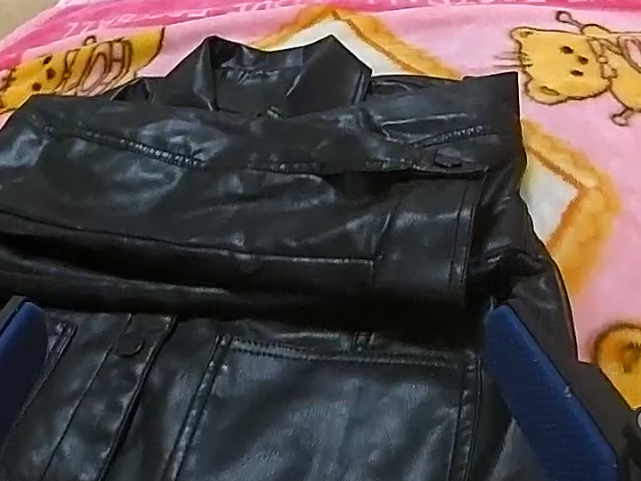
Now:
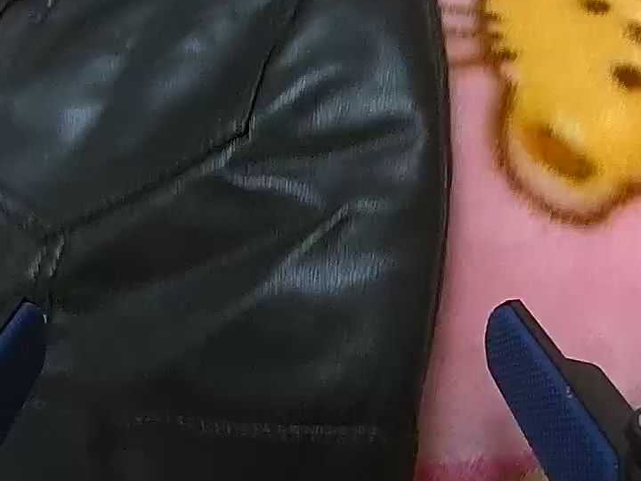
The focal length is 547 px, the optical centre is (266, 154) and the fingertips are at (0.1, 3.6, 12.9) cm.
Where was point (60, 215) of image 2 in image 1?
out of view
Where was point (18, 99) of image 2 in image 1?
out of view
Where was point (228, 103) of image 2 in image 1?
out of view
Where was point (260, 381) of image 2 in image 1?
out of view
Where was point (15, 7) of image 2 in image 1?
[169, 353]
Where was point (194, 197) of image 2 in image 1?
out of view
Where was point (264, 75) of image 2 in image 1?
out of view
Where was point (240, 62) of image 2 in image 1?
out of view
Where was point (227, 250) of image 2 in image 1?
out of view
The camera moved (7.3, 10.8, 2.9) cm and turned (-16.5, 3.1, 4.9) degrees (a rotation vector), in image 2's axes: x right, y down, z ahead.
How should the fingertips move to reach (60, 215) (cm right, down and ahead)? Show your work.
In image 1: out of view, so can't triangulate
Depth by eye ≈ 16.5 cm
Right of the camera ≈ -6.5 cm
Down from the camera ≈ 1.9 cm
From the fingertips = (right, down, depth) - fingertips = (-6.5, 1.9, 16.5) - (0.1, 3.6, 12.9) = (-6.6, -1.7, 3.6) cm
If I closed now, would that point be between the fingertips? no
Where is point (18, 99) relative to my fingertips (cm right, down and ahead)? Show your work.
In image 1: out of view, so can't triangulate
Depth by eye ≈ 20.9 cm
Right of the camera ≈ -10.3 cm
Down from the camera ≈ -2.3 cm
From the fingertips = (right, down, depth) - fingertips = (-10.3, -2.3, 20.9) - (0.1, 3.6, 12.9) = (-10.4, -5.9, 8.0) cm
If I closed now, would that point be between the fingertips? no
